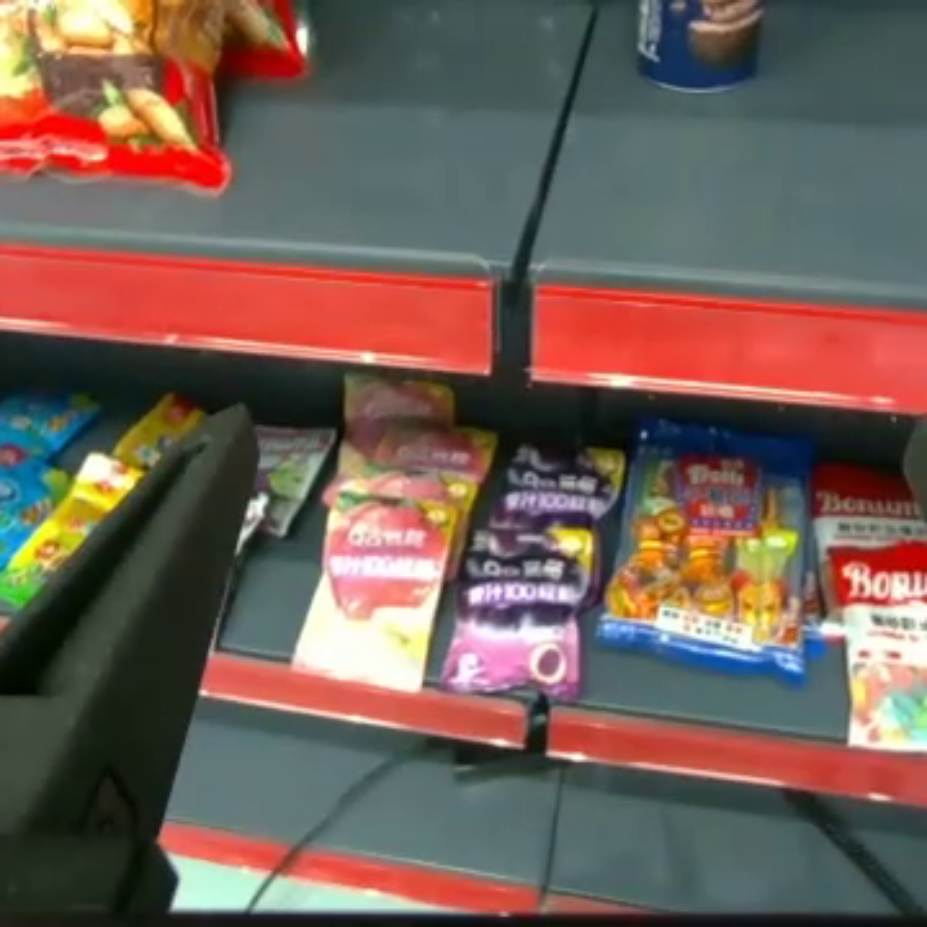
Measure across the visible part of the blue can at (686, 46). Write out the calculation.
Physical span: about 6.1 cm
Opposite edges: (639, 46), (758, 46)
Span in the image = 758 - 639 = 119 px
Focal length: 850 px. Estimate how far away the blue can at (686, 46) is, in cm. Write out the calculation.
Depth = focal length * physical span / span in the image = 850 * 6.1 / 119 = 43.6 cm
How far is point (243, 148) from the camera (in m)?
0.431
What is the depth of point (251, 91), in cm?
47.4
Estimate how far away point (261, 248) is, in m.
0.365
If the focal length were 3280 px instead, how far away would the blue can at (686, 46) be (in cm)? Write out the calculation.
Depth = focal length * physical span / span in the image = 3280 * 6.1 / 119 = 168.1 cm
